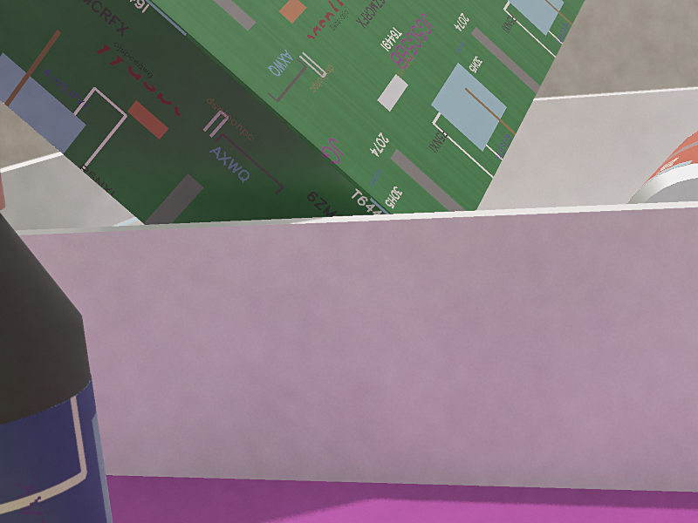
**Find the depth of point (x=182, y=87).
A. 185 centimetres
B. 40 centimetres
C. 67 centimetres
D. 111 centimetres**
B.

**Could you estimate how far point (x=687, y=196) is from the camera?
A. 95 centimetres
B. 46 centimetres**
B.

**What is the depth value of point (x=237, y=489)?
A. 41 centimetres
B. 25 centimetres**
A.

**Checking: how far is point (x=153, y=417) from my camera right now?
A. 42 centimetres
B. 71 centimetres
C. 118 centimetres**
A.

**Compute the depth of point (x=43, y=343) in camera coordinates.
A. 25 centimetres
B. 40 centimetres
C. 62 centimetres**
A.

